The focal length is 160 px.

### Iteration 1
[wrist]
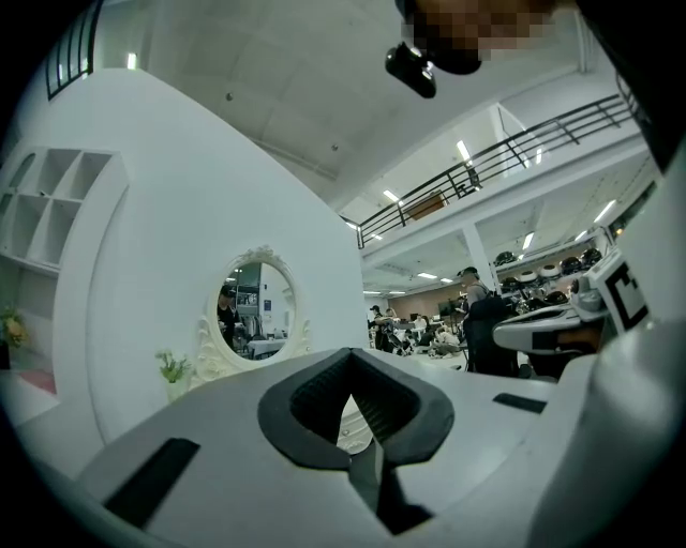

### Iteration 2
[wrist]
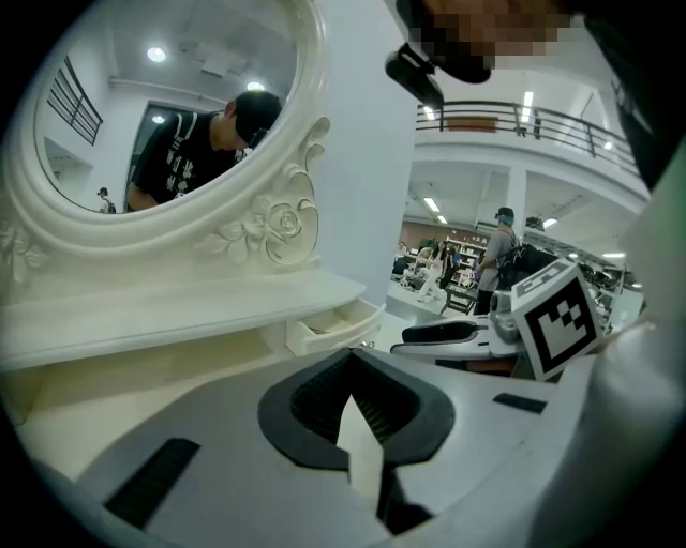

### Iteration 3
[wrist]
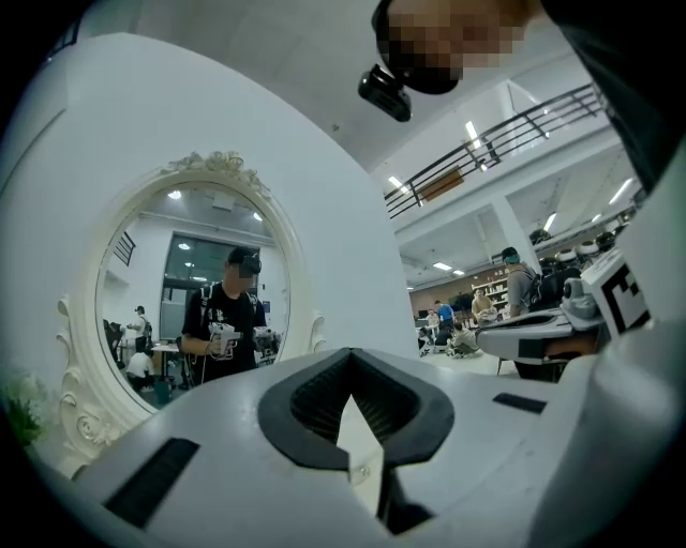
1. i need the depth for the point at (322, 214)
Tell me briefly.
It's 0.55 m away.
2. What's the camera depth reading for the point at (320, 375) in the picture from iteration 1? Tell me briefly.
About 0.07 m from the camera.
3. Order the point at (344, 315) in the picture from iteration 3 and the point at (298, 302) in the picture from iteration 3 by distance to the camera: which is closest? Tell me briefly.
The nearer one is the point at (298, 302) in the picture from iteration 3.
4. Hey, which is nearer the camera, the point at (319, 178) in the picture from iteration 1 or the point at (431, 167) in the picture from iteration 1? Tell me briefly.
It looks like the point at (431, 167) in the picture from iteration 1 is nearer.
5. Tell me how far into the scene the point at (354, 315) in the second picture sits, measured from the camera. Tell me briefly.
0.28 m or so.
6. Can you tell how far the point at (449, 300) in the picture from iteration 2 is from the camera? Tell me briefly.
Estimated at 2.75 m.
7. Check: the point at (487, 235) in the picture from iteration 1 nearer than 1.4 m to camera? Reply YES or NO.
NO.
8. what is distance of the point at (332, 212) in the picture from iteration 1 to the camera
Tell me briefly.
Approximately 1.50 m.
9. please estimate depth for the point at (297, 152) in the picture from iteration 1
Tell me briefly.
Around 4.14 m.
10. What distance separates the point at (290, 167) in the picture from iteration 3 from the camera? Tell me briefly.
The point at (290, 167) in the picture from iteration 3 sits about 0.52 m away.
